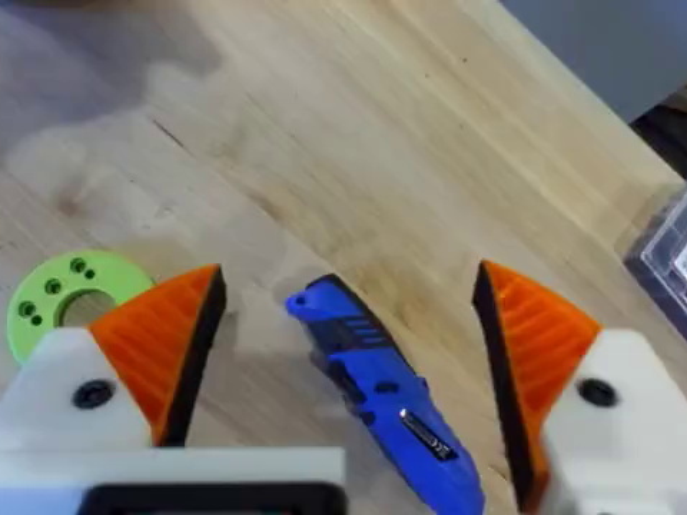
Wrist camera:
(1) Please tell me the depth of the spot at pixel <246, 152> as seen from the camera.
A. 5.6 cm
B. 10.8 cm
C. 40.1 cm
D. 20.8 cm
Solution: C. 40.1 cm
(2) Which one is closer to the lens, the spot at pixel <673, 262> or the spot at pixel <231, 428>, in this image?
A. the spot at pixel <673, 262>
B. the spot at pixel <231, 428>
Solution: B. the spot at pixel <231, 428>
(3) Report the depth value at the spot at pixel <475, 324>.
A. 196.1 cm
B. 20.7 cm
C. 43.8 cm
D. 92.7 cm
Solution: C. 43.8 cm
(4) Please tell me the depth of the spot at pixel <660, 386> as seen from the camera.
A. 21.5 cm
B. 12.0 cm
Solution: B. 12.0 cm
(5) I want to know how far the spot at pixel <72, 467> is from the camera.
A. 9.7 cm
B. 17.8 cm
Solution: A. 9.7 cm
(6) Estimate the distance between the camera and the spot at pixel <130, 231>.
A. 79.5 cm
B. 16.8 cm
C. 36.5 cm
Solution: C. 36.5 cm
(7) Can you estimate how far the spot at pixel <660, 386> is from the spot at pixel <246, 152>?
A. 33.6 cm
B. 65.1 cm
Solution: A. 33.6 cm
